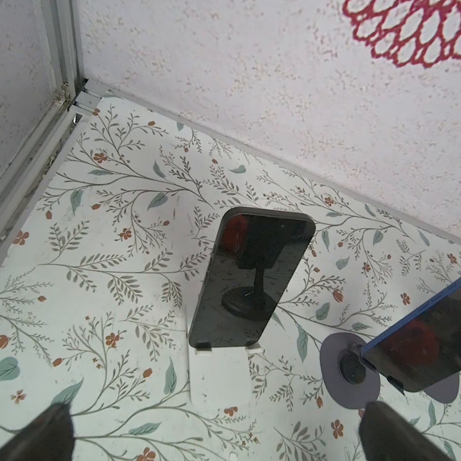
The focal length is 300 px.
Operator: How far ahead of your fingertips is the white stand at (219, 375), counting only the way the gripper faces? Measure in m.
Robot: 0.158 m.
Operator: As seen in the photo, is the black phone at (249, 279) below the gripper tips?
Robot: No.
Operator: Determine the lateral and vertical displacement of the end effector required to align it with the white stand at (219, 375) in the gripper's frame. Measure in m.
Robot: 0.007 m to the left; 0.163 m down.
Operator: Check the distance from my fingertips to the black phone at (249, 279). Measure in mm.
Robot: 145 mm.
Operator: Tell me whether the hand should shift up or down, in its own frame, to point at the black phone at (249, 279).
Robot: Down.
